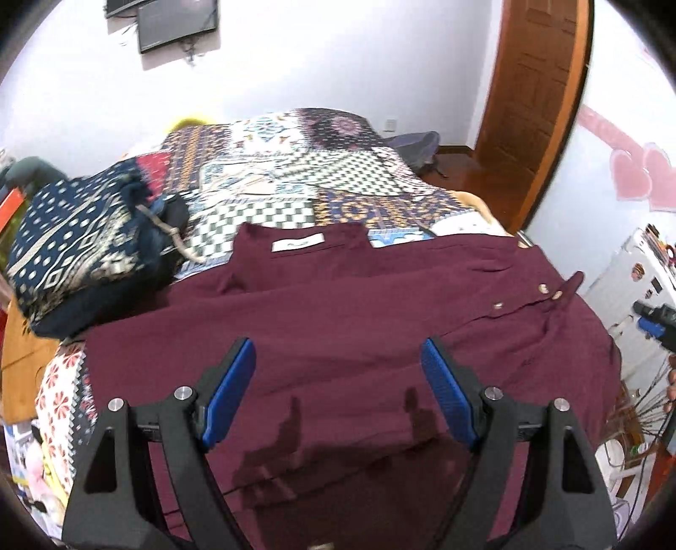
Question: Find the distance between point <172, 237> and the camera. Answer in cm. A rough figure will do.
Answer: It's 31 centimeters away.

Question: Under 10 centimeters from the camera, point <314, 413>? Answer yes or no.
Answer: No

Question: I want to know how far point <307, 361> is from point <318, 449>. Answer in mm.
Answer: It comes to 70 millimeters.

